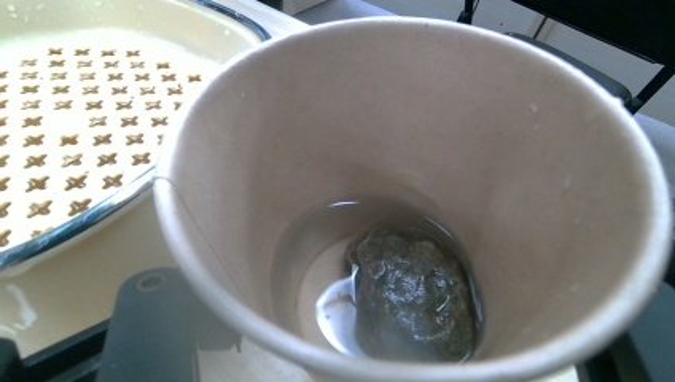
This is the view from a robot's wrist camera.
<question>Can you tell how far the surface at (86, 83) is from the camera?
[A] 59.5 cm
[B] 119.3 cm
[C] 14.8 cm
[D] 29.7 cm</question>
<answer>[C]</answer>
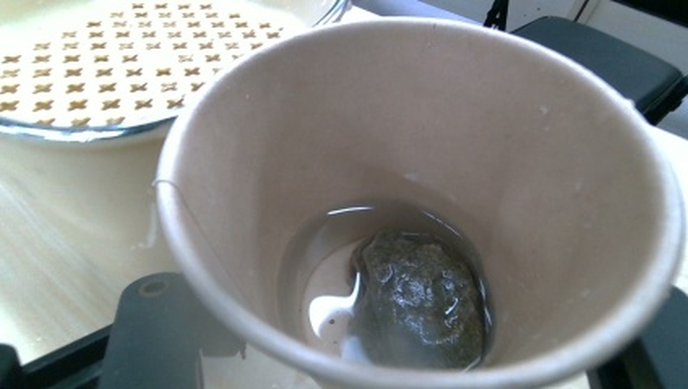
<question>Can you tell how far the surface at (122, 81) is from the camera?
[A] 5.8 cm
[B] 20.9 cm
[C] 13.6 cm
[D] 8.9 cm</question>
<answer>[C]</answer>
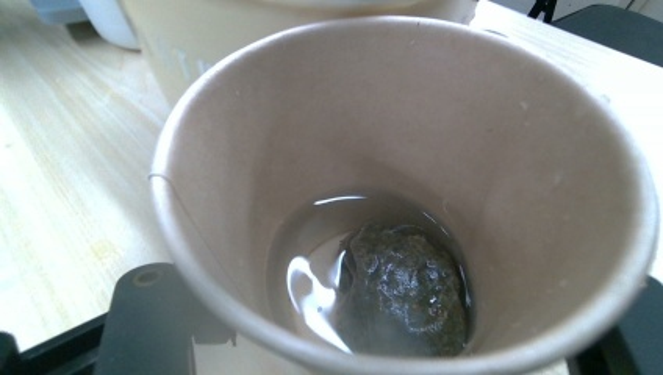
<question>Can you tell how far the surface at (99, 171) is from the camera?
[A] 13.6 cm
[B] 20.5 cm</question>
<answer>[B]</answer>
